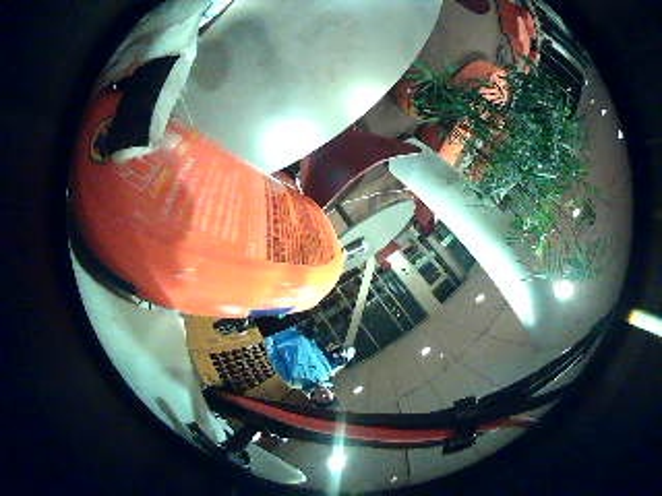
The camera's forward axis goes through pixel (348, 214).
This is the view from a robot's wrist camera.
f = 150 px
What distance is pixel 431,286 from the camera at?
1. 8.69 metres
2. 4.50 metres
2.
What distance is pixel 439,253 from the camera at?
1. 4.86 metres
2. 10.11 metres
1.
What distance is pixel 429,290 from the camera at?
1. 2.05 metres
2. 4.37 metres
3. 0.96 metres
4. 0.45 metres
2.
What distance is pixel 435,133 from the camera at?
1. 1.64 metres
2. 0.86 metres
1.
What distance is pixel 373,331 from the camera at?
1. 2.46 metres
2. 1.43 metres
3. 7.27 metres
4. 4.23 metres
4.
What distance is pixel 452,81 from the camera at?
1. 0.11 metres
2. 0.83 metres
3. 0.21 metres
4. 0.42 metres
2.
